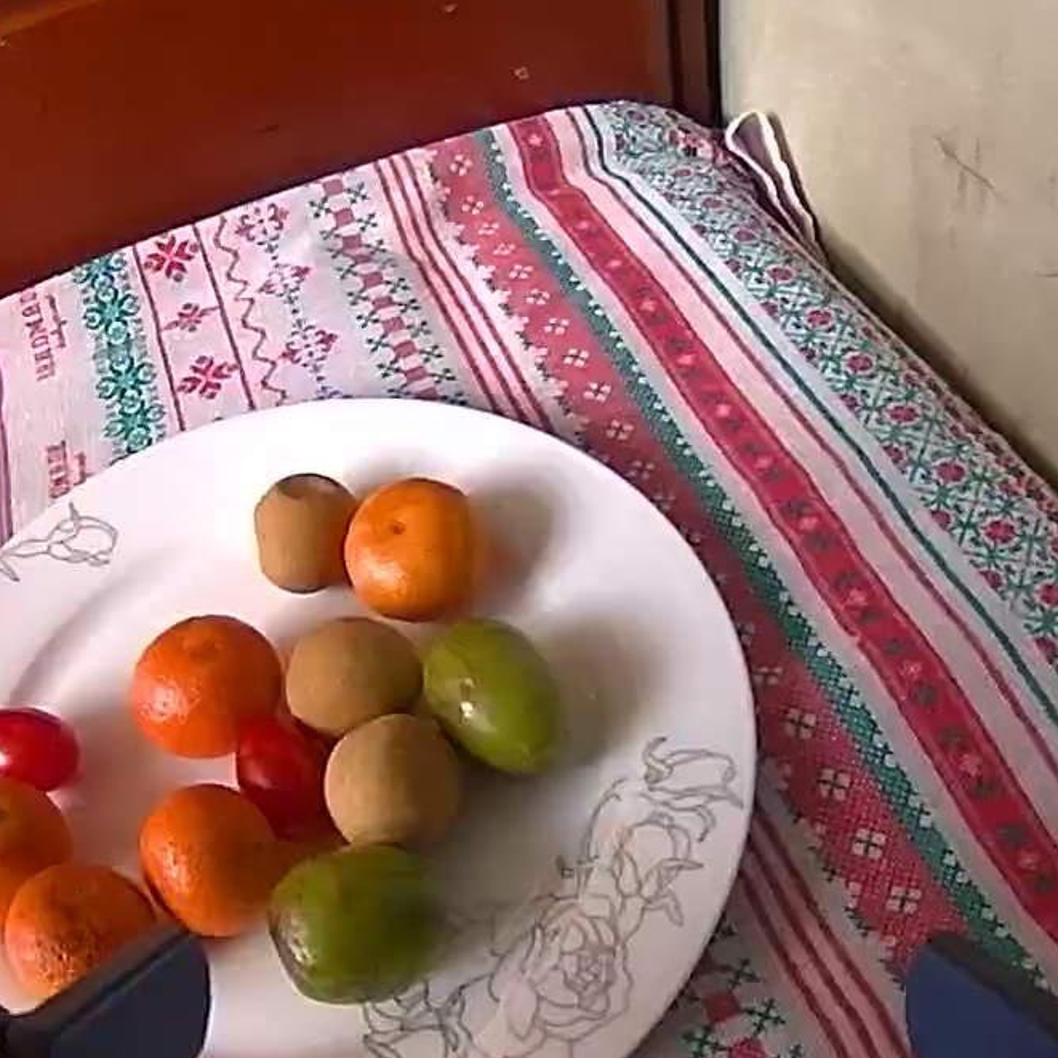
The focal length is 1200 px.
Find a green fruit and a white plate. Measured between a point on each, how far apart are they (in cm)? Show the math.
Green fruit: at (354, 919), depth ≈ 20.5 cm
White plate: at (586, 884), depth ≈ 22.8 cm
Difference in the image plane ≈ 4.1 cm
Depth difference = 22.8 - 20.5 = 2.3 cm
Total distance = √(difference in the image plane² + depth difference²) = √(4.1² + 2.3²) = 4.7 cm
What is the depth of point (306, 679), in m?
0.24
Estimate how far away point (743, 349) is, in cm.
31.5
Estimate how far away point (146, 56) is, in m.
0.32
